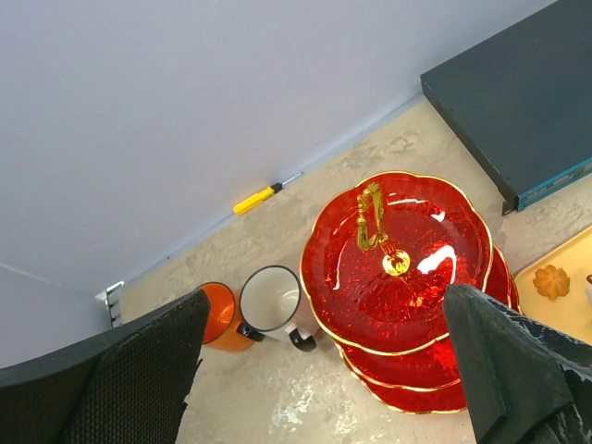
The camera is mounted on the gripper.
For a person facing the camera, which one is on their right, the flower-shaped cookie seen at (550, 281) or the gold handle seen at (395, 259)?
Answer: The gold handle
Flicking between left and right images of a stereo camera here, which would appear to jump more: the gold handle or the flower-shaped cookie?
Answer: The gold handle
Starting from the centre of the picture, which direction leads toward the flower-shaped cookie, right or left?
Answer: Right
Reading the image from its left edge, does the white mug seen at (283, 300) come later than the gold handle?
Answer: No
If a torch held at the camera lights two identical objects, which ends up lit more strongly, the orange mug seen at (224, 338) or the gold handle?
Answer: The gold handle
